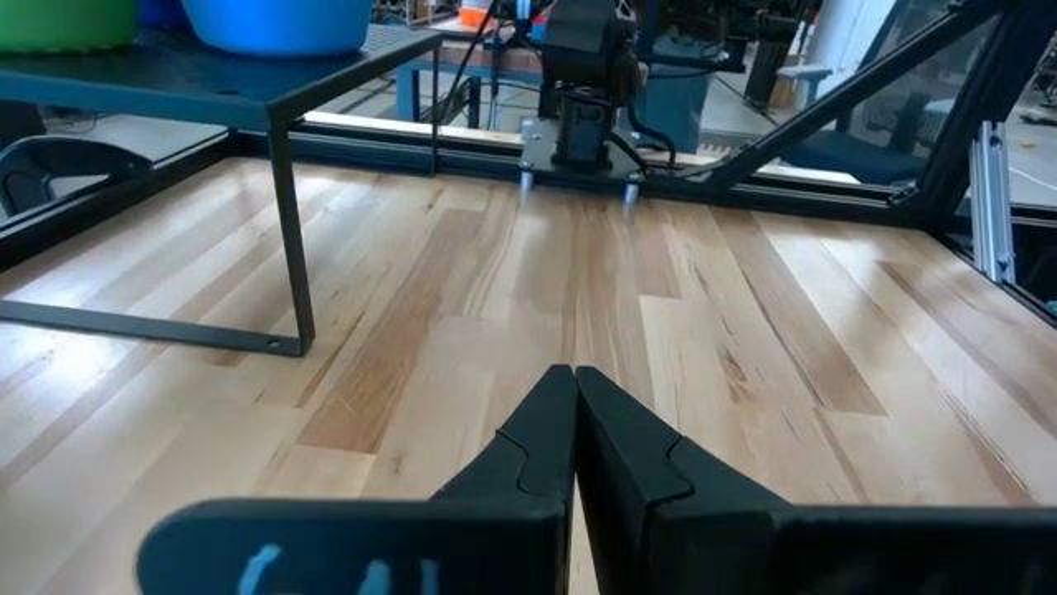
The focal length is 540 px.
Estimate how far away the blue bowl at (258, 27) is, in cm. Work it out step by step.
True size ≈ 9.4 cm
Opposite edges: (194, 28), (367, 28)
Apparent size = 367 − 194 = 173 px
Distance from the camera = focal length × true size ÷ apparent size = 540 × 9.4 ÷ 173 = 29.3 cm
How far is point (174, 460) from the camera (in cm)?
22.5
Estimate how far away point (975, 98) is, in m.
0.483
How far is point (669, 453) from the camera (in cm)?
6.9
